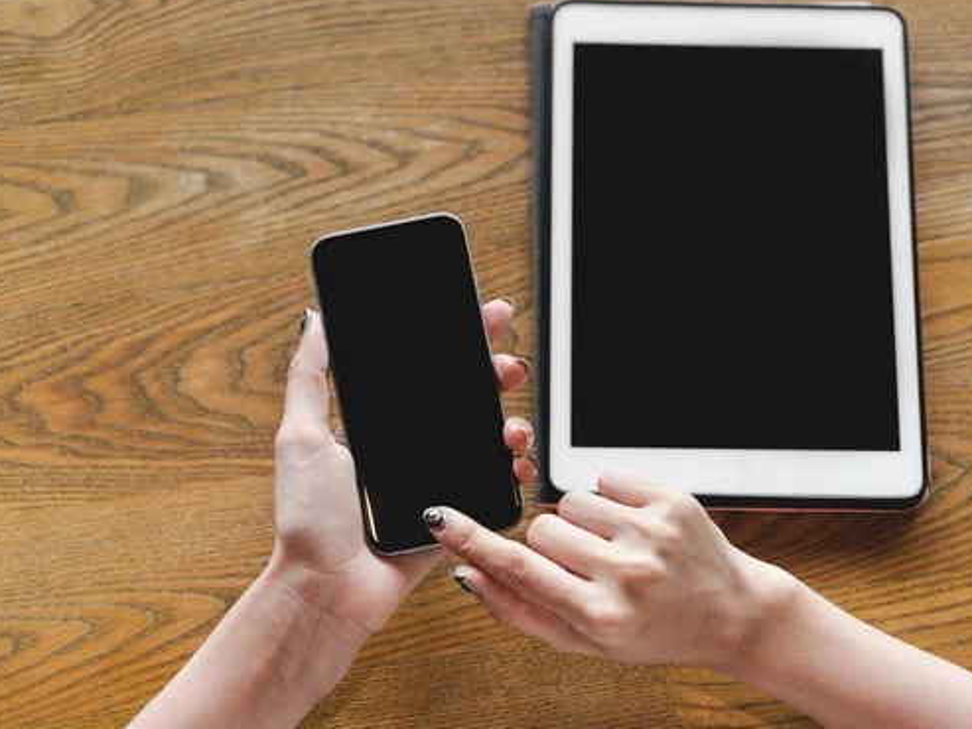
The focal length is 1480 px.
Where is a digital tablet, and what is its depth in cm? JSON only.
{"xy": [726, 253], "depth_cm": 69.3}
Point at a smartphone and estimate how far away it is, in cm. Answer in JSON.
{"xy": [415, 377], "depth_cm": 65.1}
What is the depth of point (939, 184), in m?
0.720
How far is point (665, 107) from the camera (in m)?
0.699
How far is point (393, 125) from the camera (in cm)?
71.8
